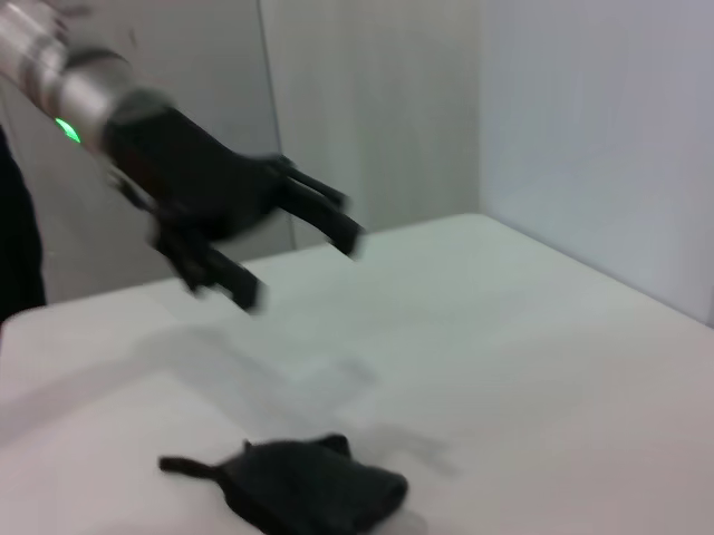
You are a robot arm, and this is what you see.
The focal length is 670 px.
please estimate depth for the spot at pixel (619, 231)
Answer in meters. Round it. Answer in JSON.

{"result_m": 0.68}

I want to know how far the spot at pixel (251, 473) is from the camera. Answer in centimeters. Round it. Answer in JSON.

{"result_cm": 43}

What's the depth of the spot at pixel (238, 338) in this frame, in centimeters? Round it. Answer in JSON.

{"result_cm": 64}

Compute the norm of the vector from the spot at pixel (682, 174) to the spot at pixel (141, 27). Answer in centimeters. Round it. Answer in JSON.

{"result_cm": 171}

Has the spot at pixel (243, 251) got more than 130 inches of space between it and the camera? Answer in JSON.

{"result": false}

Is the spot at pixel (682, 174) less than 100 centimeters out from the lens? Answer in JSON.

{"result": true}

